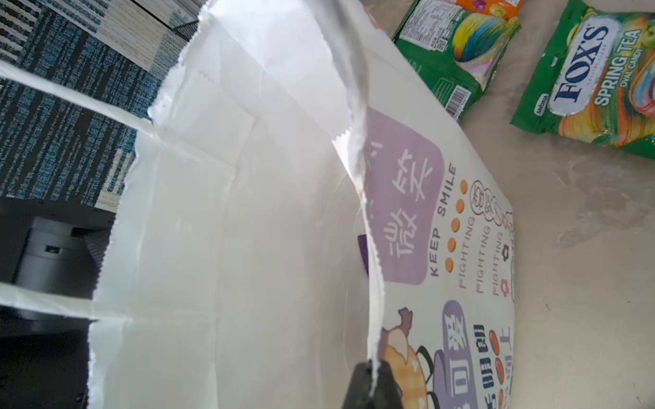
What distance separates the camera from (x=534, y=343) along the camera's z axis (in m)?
0.255

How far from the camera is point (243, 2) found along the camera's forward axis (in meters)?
0.152

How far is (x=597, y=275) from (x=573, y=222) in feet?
0.148

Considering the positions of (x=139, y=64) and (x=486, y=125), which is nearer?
(x=486, y=125)

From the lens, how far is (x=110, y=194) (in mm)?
595

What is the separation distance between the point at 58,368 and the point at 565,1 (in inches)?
20.08

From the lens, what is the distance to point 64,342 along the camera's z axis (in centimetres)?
19.2

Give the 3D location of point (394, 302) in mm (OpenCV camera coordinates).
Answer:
(20, 27, 93)

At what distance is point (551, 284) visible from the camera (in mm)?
258

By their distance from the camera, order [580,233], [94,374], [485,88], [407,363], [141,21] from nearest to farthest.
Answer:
[407,363], [94,374], [580,233], [485,88], [141,21]

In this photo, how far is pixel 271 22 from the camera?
157 mm

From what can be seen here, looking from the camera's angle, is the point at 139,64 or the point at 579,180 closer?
the point at 579,180

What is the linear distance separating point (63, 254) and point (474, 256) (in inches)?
8.27

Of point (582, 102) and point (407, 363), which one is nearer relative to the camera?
point (407, 363)

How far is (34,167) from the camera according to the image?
0.522m

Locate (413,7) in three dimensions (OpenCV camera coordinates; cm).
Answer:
(11.1, -23.4, 39.5)

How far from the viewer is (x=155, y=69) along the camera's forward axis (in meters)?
0.640

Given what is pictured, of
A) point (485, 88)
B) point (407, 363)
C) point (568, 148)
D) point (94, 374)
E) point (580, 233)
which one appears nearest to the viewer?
point (407, 363)

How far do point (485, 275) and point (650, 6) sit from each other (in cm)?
32.4

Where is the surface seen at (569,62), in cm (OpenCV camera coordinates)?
(23.2, -12.8, 27.9)

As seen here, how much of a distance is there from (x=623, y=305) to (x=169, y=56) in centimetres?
76.2

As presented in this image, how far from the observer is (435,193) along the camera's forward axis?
121mm

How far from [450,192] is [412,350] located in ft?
0.213
